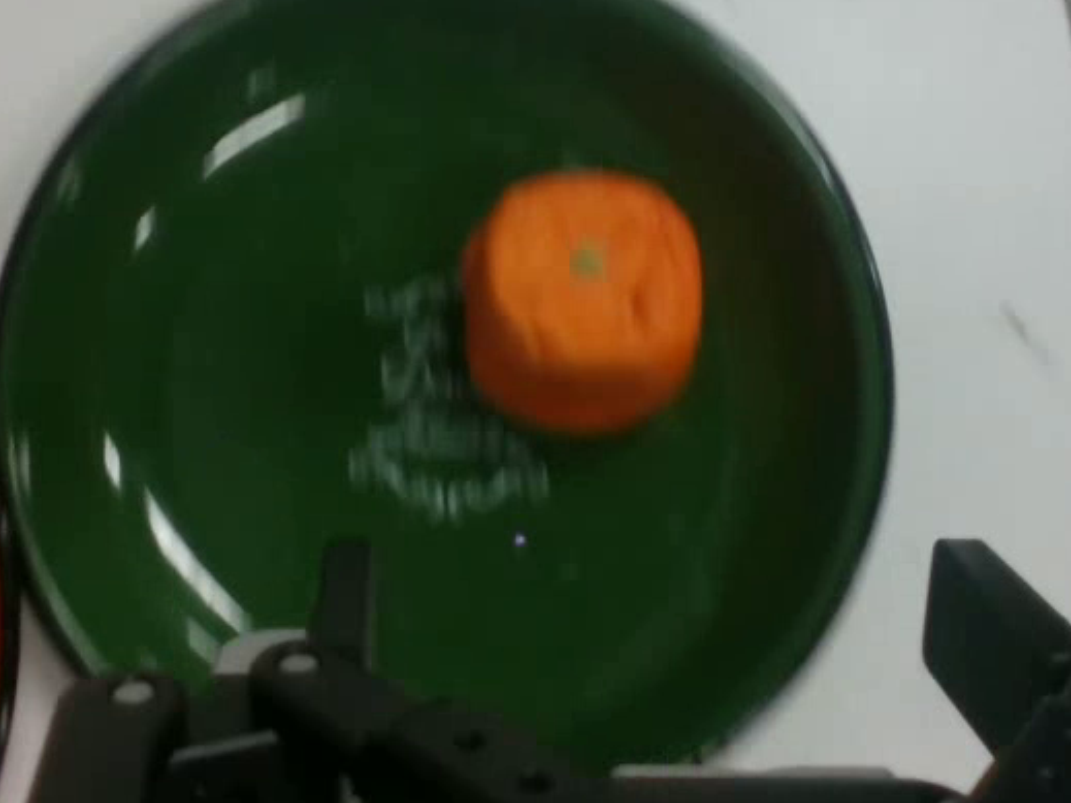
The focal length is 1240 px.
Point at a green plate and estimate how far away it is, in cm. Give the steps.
Location: (228, 389)
Endpoints: (11, 253), (890, 423)
Size in pixels = sqrt((890 - 11)^2 + (423 - 253)^2) = 895 px
True size ≈ 22.6 cm
Depth = focal length * true size / size in pixels = 1240 * 22.6 / 895 = 31.3 cm
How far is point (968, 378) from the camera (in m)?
0.341
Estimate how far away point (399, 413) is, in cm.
33.4
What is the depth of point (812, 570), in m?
0.317
